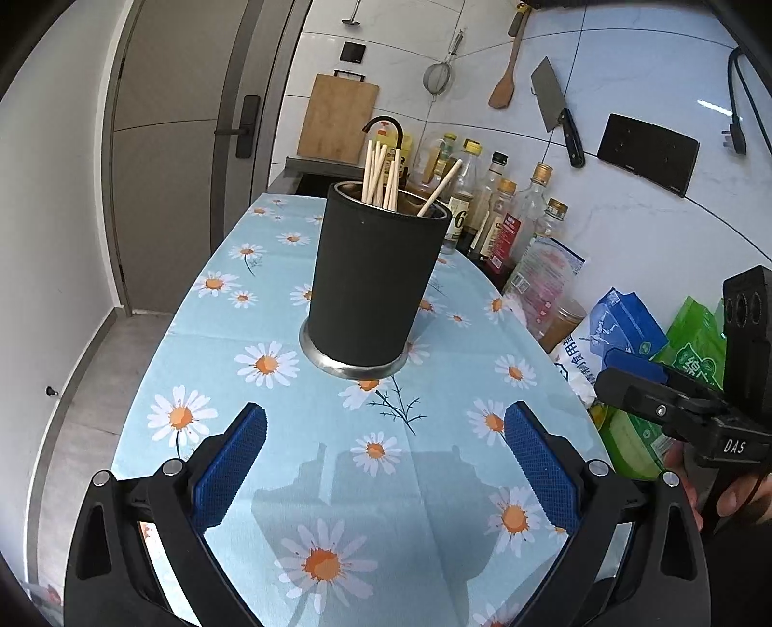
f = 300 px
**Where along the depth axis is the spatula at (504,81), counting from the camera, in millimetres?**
about 526 millimetres

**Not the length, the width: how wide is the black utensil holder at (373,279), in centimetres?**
about 9.7 centimetres

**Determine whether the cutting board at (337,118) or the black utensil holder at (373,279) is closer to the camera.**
the black utensil holder

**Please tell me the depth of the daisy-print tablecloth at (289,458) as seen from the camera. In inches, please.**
about 7.8 inches

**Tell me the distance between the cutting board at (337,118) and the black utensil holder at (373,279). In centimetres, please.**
about 108.3 centimetres

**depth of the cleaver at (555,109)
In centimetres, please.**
about 38.8 centimetres

